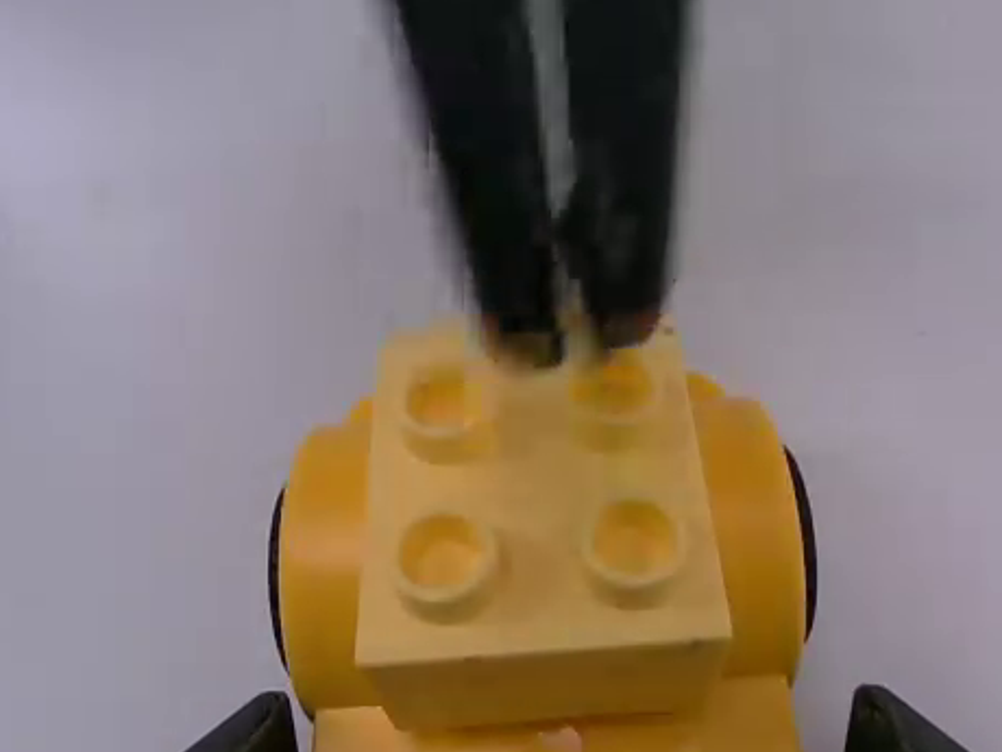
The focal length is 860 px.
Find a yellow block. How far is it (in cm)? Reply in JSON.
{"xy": [541, 580], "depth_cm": 7.6}
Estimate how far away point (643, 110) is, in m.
0.047
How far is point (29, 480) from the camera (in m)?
0.135
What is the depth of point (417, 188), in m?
0.167
